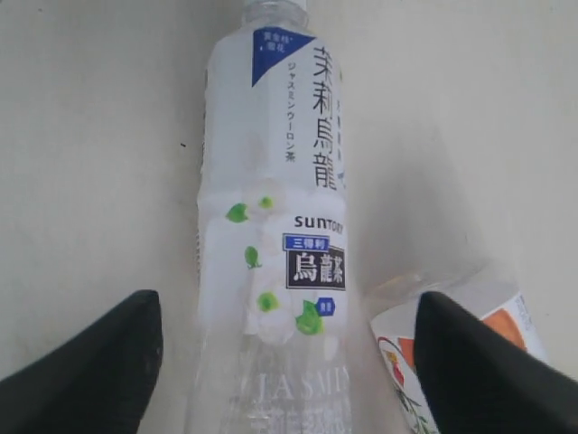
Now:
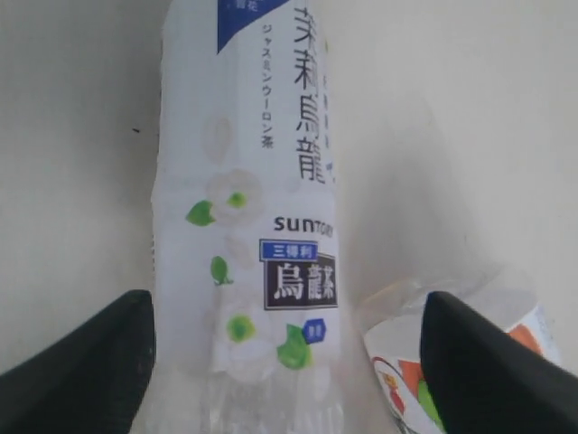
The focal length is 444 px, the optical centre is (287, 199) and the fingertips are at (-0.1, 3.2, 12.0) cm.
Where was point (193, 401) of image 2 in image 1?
[231, 356]
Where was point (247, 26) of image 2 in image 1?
[275, 65]
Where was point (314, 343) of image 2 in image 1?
[325, 316]
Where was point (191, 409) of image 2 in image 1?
[229, 361]
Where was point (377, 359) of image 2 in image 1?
[382, 339]
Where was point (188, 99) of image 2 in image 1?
[228, 123]
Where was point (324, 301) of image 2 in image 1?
[334, 284]
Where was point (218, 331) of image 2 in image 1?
[250, 303]
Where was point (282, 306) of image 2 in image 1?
[300, 285]
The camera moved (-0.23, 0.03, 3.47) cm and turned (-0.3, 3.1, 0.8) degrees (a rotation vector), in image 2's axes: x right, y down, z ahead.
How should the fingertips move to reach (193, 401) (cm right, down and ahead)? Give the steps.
In image 1: (231, 356)
Lens distortion: small
With the camera's turn undone = (231, 356) rotated by (0.3, -3.1, -0.8) degrees = (209, 356)
Shift in y = 356 - 401 = -45 px
Pixels from centre = 356 - 199 = 157 px
Depth = (focal length * move down - pixels from centre * move ahead) / shift = (444 * 0.03 - 157 * 3.47) / (-45) = (13.32 - 544.79) / (-45) = -531.47 / (-45) = 11.8 cm
Right of the camera = (x - centre x) * depth / focal length = (193 - 287) * 11.8 / 444 = -2.5 cm
Down from the camera = (y - centre y) * depth / focal length = (401 - 199) * 11.8 / 444 = 5.4 cm
From the fingertips = (right, down, depth) - fingertips = (-2.5, 5.4, 11.8) - (-0.1, 3.2, 12.0) = (-2.4, 2.2, -0.2) cm
Would closing now pinch that exact spot? no
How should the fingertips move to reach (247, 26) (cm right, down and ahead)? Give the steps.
In image 1: (275, 65)
Lens distortion: small
With the camera's turn undone = (275, 65) rotated by (0.3, -3.1, -0.8) degrees = (249, 62)
Shift in y = 62 - 26 = 36 px
Pixels from centre = 62 - 199 = -137 px
Depth = (focal length * move down - pixels from centre * move ahead) / shift = (444 * 0.03 - (-137) * 3.47) / 36 = (13.32 - (-475.39)) / 36 = 488.71 / 36 = 13.6 cm
Right of the camera = (x - centre x) * depth / focal length = (247 - 287) * 13.6 / 444 = -1.2 cm
Down from the camera = (y - centre y) * depth / focal length = (26 - 199) * 13.6 / 444 = -5.3 cm
From the fingertips = (right, down, depth) - fingertips = (-1.2, -5.3, 13.6) - (-0.1, 3.2, 12.0) = (-1.1, -8.5, 1.6) cm
Would closing now pinch that exact spot? no
